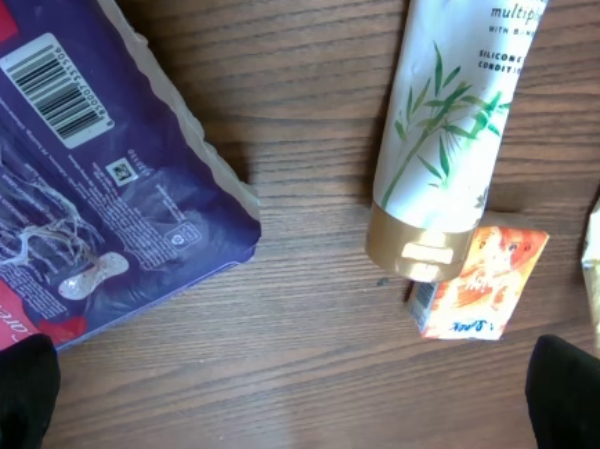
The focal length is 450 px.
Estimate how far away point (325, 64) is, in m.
0.20
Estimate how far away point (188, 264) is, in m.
0.18
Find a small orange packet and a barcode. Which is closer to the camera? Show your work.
Small orange packet: at (462, 308), depth ≈ 24.7 cm
Barcode: at (38, 67), depth ≈ 13.2 cm
Compare the depths: 13.2 < 24.7
Closer: barcode
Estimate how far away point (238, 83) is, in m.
0.20
